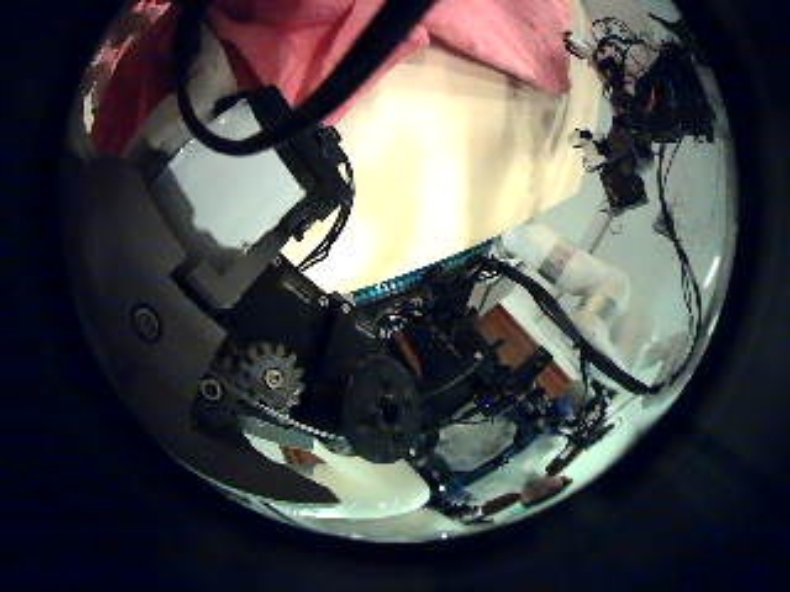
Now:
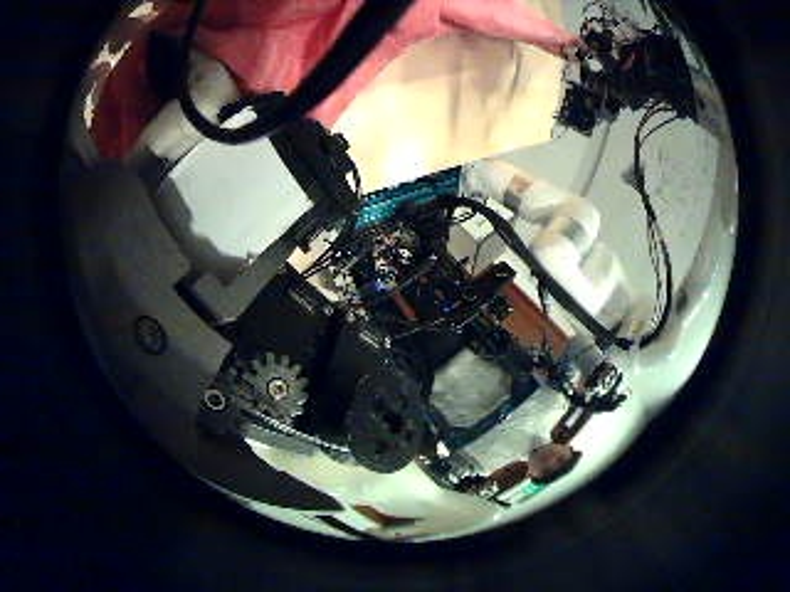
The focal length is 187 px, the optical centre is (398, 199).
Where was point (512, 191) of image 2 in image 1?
[552, 260]
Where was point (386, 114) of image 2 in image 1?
[441, 185]
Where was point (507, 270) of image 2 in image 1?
[546, 357]
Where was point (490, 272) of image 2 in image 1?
[530, 361]
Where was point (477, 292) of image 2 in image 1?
[517, 384]
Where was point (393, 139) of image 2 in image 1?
[444, 214]
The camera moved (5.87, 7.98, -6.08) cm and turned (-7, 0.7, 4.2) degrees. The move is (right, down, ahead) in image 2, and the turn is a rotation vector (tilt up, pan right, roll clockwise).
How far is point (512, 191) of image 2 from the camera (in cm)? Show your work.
In image 1: (552, 260)
Lens distortion: too large to triangulate
Estimated depth: about 35.4 cm
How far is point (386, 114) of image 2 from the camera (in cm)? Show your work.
In image 1: (441, 185)
Lens distortion: small
Without the rotation = (441, 185) rotated by (7, -0.7, -4.2) degrees = (437, 159)
Parallax in x = 437 - 386 = 51 px
Pixels from centre = 437 - 398 = 39 px
Depth = (focal length * move right - pixels from centre * move ahead) / parallax = (187 * 5.87 - 39 * (-6.08)) / 51 = (1097.69 - (-237.12)) / 51 = 1334.81 / 51 = 26.2 cm
